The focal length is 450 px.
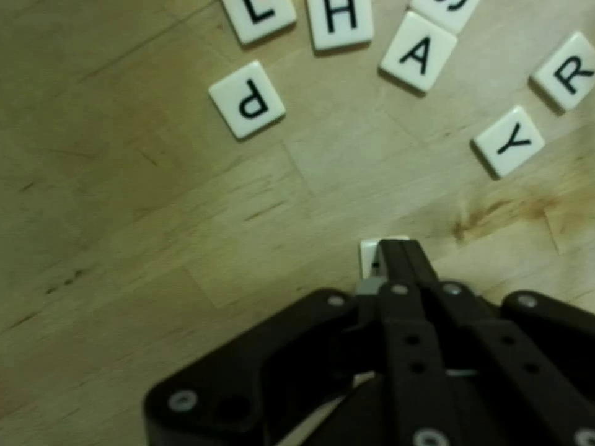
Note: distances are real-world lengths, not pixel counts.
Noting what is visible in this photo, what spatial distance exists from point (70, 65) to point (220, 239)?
0.242ft

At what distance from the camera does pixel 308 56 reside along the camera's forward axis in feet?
0.477

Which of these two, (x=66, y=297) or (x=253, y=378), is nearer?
(x=253, y=378)

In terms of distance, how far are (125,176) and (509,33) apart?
0.136 metres

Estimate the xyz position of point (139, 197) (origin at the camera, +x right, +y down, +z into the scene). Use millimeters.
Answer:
(-55, -9, 162)

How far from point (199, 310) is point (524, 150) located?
0.135 meters

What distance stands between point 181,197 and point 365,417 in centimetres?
10.6

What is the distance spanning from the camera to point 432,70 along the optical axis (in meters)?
0.144

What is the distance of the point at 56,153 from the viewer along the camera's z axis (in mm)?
155

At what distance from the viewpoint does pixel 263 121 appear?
14.9cm

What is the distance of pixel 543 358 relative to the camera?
89mm

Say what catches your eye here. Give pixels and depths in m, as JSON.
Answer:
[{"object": "small square off-white letter tile", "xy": [370, 254], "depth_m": 0.174}]

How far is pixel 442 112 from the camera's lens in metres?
0.154

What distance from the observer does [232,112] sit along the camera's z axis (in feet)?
0.485

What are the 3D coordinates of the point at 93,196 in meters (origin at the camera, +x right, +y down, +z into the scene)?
(-0.071, -0.009, 0.161)

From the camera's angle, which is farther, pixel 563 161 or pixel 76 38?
pixel 563 161

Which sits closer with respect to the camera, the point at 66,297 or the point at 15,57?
the point at 15,57

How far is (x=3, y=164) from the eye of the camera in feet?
0.512
